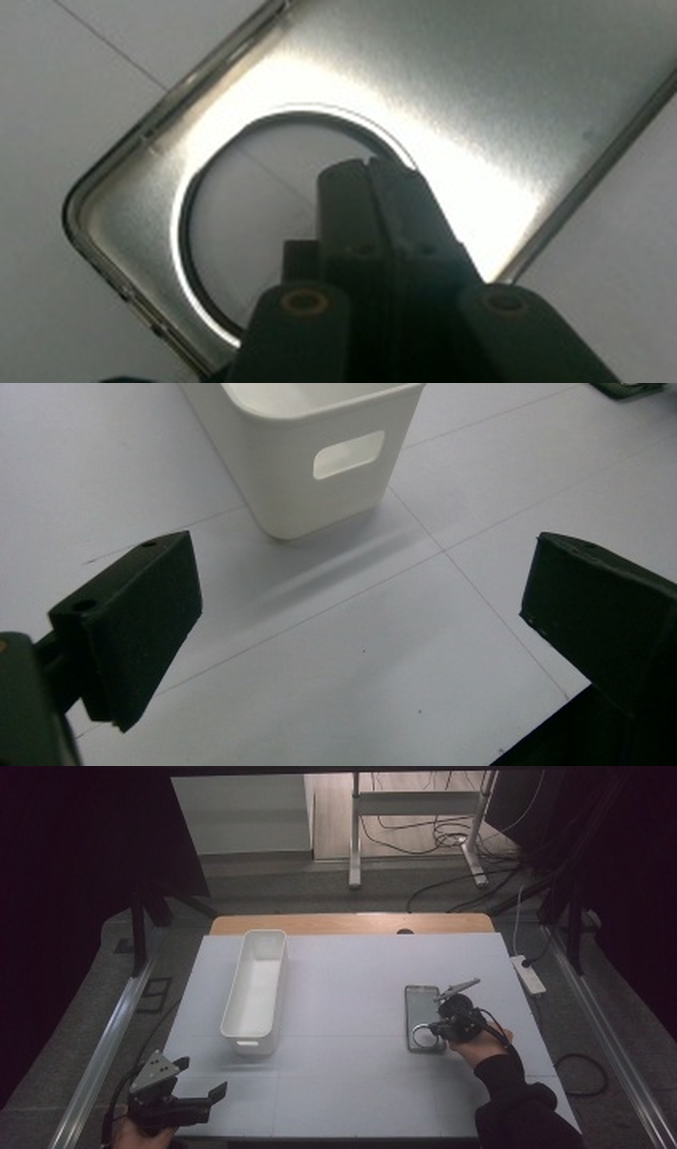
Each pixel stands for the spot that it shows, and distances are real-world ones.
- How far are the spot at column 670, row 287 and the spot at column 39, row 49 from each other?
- Approximately 157 millimetres
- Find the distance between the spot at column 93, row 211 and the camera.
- Approximately 134 millimetres
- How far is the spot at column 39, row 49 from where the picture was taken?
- Approximately 141 millimetres
